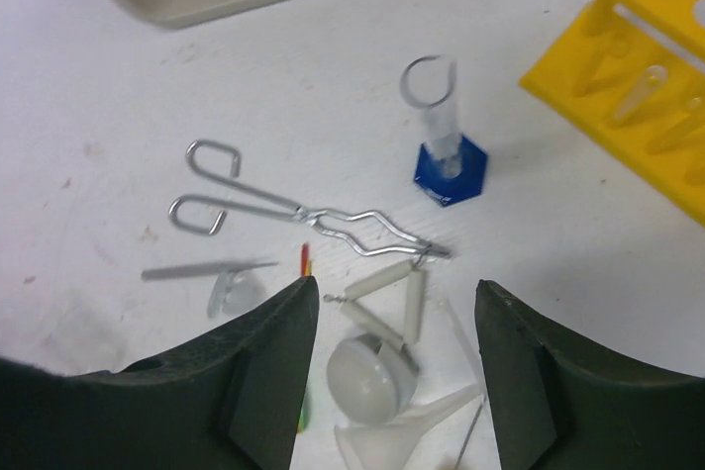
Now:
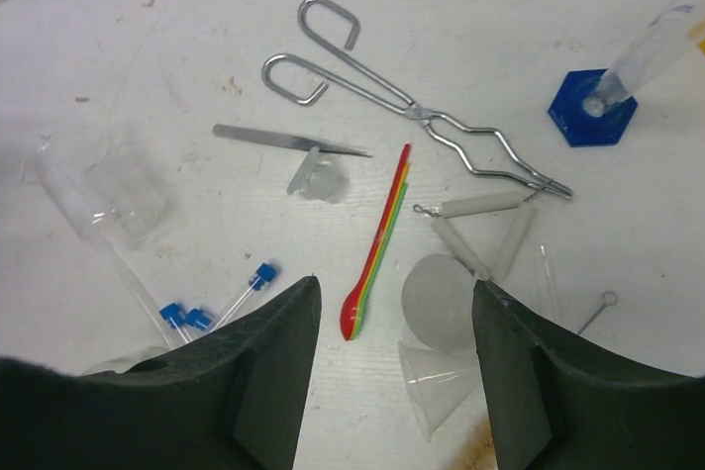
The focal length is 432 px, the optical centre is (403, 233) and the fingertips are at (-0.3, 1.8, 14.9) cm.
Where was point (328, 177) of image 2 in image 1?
[244, 292]
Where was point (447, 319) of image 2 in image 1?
[363, 396]
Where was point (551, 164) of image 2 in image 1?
[429, 228]
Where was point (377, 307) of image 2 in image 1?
[314, 395]
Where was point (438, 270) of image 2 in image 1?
[347, 355]
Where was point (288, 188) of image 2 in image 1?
[207, 312]
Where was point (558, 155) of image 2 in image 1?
[433, 218]
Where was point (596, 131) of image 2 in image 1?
[460, 187]
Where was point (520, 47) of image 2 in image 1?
[375, 134]
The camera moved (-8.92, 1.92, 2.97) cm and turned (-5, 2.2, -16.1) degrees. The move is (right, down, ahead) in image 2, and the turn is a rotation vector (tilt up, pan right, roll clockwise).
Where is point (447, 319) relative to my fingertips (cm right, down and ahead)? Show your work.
In image 1: (363, 396)
Lens distortion: small
With the camera's turn undone = (363, 396) rotated by (5, -2.2, 16.1) degrees = (310, 336)
Shift in x = 310 − 447 = -137 px
Pixels from centre = 310 − 403 = -93 px
Depth = (focal length × move right − pixels from centre × move ahead) / shift = (432 × (-8.92) − (-93) × 2.97) / (-137) = (-3853.44 − (-276.21)) / (-137) = -3577.23 / (-137) = 26.1 cm
Right of the camera = (x − centre x) × depth / focal length = (447 − 403) × 26.1 / 432 = 2.7 cm
Down from the camera = (y − centre y) × depth / focal length = (319 − 233) × 26.1 / 432 = 5.2 cm
From the fingertips = (right, down, depth) − fingertips = (2.7, 5.2, 26.1) − (-0.3, 1.8, 14.9) = (3.0, 3.4, 11.2) cm
Between the fingers? no
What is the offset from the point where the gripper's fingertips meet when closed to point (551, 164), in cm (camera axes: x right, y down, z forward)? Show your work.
In image 1: (429, 228)
Lens distortion: small
With the camera's turn undone = (429, 228) rotated by (5, -2.2, 16.1) degrees = (418, 196)
Shift in x = 418 − 551 = -133 px
Pixels from centre = 418 − 403 = 15 px
Depth = (focal length × move right − pixels from centre × move ahead) / shift = (432 × (-8.92) − 15 × 2.97) / (-133) = (-3853.44 − 44.55) / (-133) = -3897.99 / (-133) = 29.3 cm
Right of the camera = (x − centre x) × depth / focal length = (551 − 403) × 29.3 / 432 = 10.0 cm
Down from the camera = (y − centre y) × depth / focal length = (164 − 233) × 29.3 / 432 = -4.7 cm
From the fingertips = (right, down, depth) − fingertips = (10.0, -4.7, 29.3) − (-0.3, 1.8, 14.9) = (10.3, -6.5, 14.4) cm
Between the fingers? no
